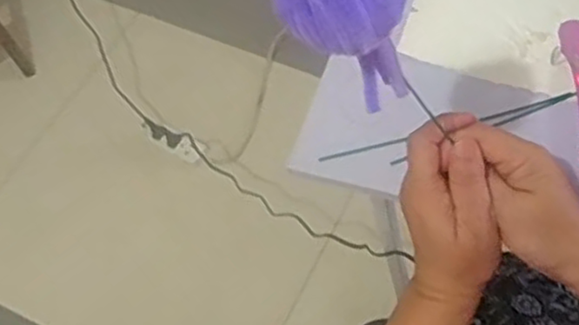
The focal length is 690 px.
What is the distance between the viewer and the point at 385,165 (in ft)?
1.662

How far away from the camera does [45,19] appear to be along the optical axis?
1515mm

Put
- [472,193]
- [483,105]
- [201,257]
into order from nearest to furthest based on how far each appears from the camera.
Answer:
1. [472,193]
2. [483,105]
3. [201,257]

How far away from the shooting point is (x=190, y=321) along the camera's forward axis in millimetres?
1212

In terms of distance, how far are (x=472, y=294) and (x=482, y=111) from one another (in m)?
0.150

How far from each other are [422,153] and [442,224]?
0.149 feet

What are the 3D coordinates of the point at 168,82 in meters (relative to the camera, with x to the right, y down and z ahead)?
(-0.229, -0.159, 1.400)

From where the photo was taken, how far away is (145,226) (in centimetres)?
127.7

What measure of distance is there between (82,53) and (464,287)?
115.9cm

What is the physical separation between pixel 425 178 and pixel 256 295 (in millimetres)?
815

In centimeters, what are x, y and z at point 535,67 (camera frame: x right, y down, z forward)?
(19.5, -7.5, 52.0)

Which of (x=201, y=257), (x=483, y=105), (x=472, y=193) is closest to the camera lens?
(x=472, y=193)

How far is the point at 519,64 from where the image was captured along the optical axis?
1.726 ft

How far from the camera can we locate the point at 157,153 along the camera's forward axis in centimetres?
130.3

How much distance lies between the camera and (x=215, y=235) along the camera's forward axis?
4.112 ft

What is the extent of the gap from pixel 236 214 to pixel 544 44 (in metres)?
0.806

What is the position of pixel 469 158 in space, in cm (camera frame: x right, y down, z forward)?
(11.0, -0.2, 41.4)

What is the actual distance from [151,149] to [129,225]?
0.452ft

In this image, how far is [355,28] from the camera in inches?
11.11

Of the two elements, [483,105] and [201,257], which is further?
[201,257]

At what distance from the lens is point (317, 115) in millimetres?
516
